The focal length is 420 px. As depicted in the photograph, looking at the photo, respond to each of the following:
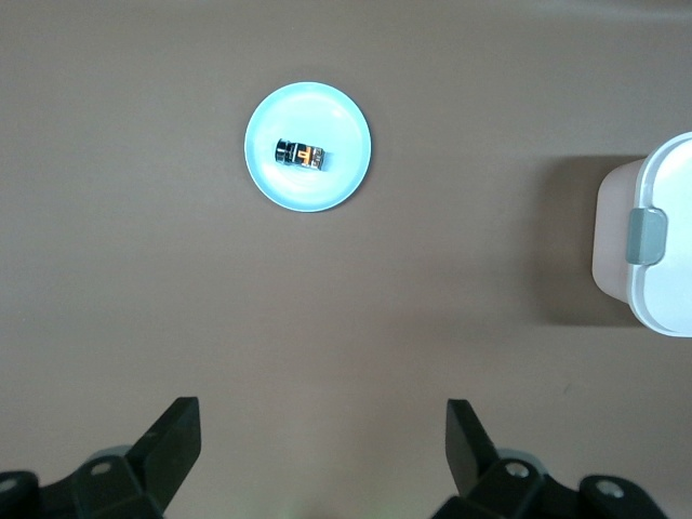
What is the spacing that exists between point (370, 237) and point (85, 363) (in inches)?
19.93

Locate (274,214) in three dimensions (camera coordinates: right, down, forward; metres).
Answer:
(-0.115, -0.076, 0.641)

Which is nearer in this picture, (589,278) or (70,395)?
(589,278)

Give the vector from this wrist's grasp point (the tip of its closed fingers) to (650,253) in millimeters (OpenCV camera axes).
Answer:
(356, -74, 313)

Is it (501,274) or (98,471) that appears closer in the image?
(98,471)

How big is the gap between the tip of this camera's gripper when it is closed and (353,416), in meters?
0.542

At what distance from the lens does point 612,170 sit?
0.615 metres

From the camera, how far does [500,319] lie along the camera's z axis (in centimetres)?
64.8

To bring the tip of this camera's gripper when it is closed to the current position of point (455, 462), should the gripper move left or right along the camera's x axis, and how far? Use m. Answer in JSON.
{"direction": "right", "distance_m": 0.045}

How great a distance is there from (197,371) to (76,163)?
0.374 meters

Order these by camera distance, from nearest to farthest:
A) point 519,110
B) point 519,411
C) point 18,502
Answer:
point 18,502 < point 519,110 < point 519,411

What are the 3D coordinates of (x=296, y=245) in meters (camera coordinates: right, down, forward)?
(-0.081, -0.028, 0.645)

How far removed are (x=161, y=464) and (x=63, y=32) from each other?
2.425 ft

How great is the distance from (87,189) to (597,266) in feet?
2.560

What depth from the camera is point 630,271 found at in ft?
1.616

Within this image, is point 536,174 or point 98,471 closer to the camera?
point 98,471

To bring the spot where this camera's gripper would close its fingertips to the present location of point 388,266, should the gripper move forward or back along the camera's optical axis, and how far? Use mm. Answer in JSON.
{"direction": "forward", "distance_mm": 480}

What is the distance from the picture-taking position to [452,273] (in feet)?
2.107

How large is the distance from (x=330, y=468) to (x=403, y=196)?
1.496 ft

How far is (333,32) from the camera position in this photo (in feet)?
1.992

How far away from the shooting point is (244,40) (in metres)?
0.612

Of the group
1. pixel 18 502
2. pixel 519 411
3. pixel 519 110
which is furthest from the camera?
pixel 519 411

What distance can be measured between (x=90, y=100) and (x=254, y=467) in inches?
24.97

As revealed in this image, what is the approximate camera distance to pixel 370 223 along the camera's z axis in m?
0.638

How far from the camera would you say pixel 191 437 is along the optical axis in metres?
0.145

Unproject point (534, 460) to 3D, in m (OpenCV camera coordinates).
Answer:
(0.300, 0.317, 0.673)

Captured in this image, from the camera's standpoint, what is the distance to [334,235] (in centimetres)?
64.1
